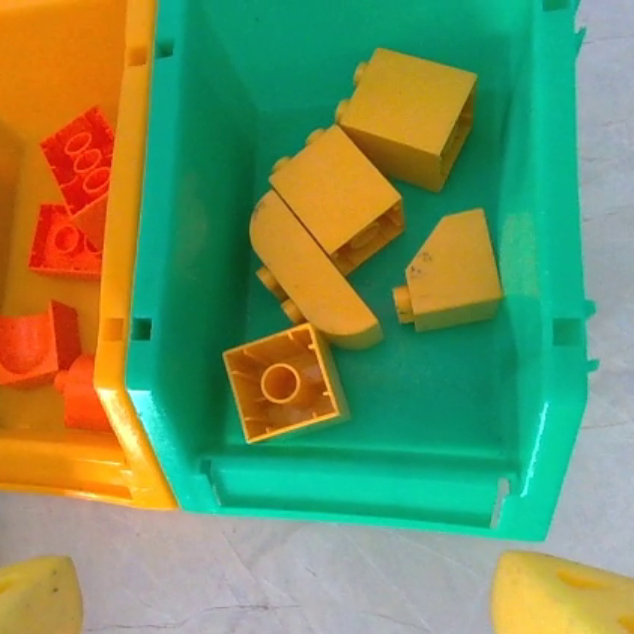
If I tell someone standing where the camera is to look right of the small yellow plastic brick at [452, 289] to find the yellow lego at [338, 196], is that correct advice?

no

To help someone find the yellow lego at [338, 196], should I tell them to look left of the small yellow plastic brick at [452, 289] in the image?

yes

